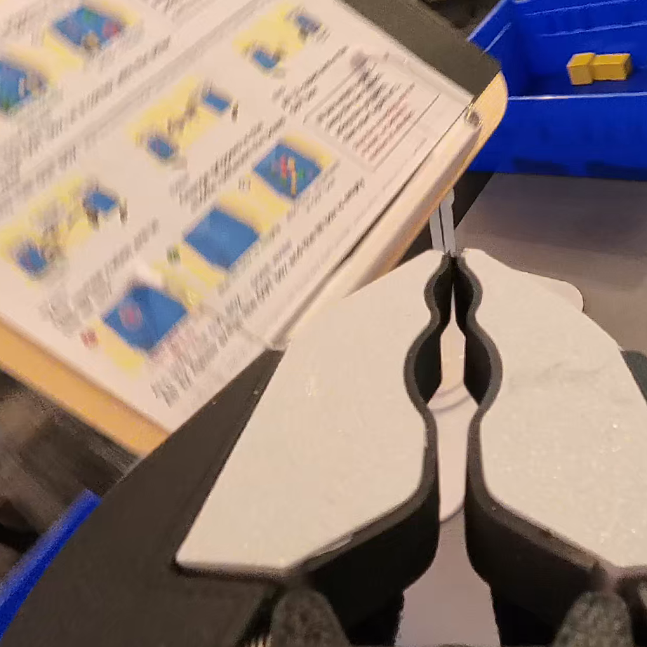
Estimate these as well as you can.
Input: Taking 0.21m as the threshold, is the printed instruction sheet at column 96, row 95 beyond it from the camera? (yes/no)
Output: Yes
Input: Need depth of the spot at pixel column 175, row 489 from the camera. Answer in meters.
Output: About 0.079m
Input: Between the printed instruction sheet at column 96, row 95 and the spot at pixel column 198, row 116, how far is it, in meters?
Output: About 0.053m
